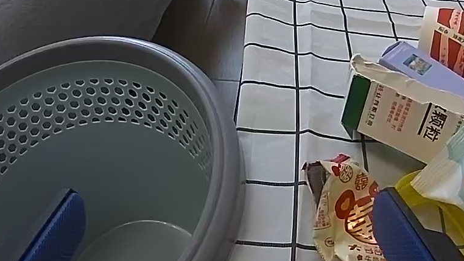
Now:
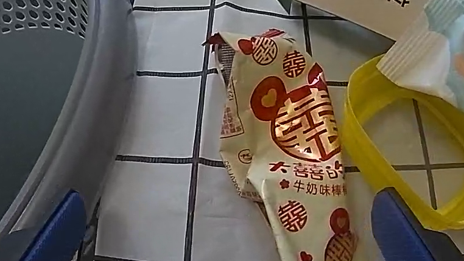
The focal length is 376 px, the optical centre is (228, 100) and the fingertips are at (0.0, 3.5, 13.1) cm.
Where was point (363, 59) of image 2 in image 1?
[403, 174]
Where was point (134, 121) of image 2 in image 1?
[247, 217]
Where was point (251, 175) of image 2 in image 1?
[337, 253]
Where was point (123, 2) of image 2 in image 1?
[233, 125]
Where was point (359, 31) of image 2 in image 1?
[402, 155]
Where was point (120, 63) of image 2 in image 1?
[240, 176]
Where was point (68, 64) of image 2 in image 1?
[151, 154]
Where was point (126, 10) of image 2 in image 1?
[235, 132]
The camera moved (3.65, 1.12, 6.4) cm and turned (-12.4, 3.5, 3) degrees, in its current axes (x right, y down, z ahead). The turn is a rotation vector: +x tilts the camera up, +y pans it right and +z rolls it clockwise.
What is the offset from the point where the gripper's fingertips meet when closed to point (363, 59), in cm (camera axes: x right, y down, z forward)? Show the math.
In image 1: (403, 174)
Lens distortion: too large to triangulate
Depth by eye ~ 16.1 cm
Right of the camera ~ 6.1 cm
Down from the camera ~ -1.8 cm
From the fingertips = (right, down, depth) - fingertips = (6.1, -1.8, 16.1) - (0.0, 3.5, 13.1) = (6.1, -5.3, 3.0) cm
Would the fingertips close on that exact spot? no
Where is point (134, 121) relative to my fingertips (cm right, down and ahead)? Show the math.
In image 1: (247, 217)
Lens distortion: small
Corrected for the turn = (247, 217) rotated by (12.4, -3.5, -3) degrees = (227, 132)
Parallax in x = 227 - 134 = 93 px
Pixels from centre = 227 - 228 = -1 px
Depth = (focal length * move right - pixels from centre * move ahead) / parallax = (376 * 3.65 - (-1) * 6.4) / 93 = (1372.4 - (-6.4)) / 93 = 1378.8 / 93 = 14.8 cm
Right of the camera = (x - centre x) * depth / focal length = (134 - 228) * 14.8 / 376 = -3.7 cm
Down from the camera = (y - centre y) * depth / focal length = (121 - 100) * 14.8 / 376 = 0.8 cm
From the fingertips = (right, down, depth) - fingertips = (-3.7, 0.8, 14.8) - (0.0, 3.5, 13.1) = (-3.7, -2.7, 1.7) cm
Would the fingertips close on that exact spot? no
